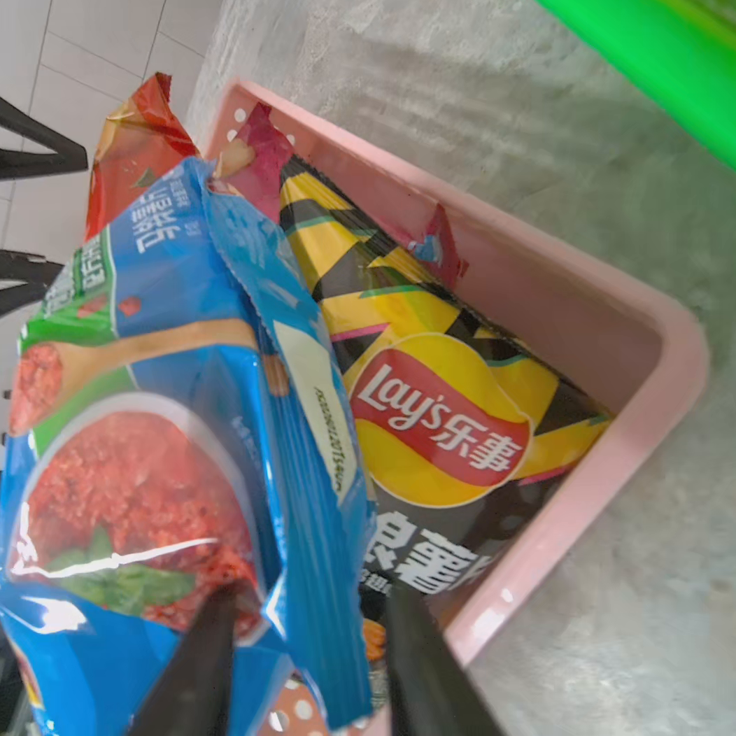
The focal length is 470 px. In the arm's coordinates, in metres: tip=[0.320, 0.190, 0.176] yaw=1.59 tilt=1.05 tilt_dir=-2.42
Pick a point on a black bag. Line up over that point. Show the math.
Black bag: pixel (443, 420)
Where the gripper would land: (313, 607)
Error right in the image ≈ -0.006 m (measured parallel to the ground, though from here the point appears right of the landing spot)
Error up in the image ≈ 0.039 m
Image right, in the arm's axes = (cos(yaw), sin(yaw)) = (cos(1.59), sin(1.59)) = (-0.019, 1.000)
Image up, in the arm's axes = (-sin(yaw), cos(yaw)) = (-1.000, -0.019)
Move = error right * image right + error up * image up = -0.006 * (-0.019, 1.000) + 0.039 * (-1.000, -0.019) = (-0.039, -0.007) m
Target = tip + move = (0.320, 0.190) + (-0.039, -0.007) = (0.281, 0.183) m
Length of the move = sqrt((-0.039)^2 + (-0.007)^2) = 0.040 m
Lined up before the move (within 0.02 m)? 0.040 >= 0.02, so no
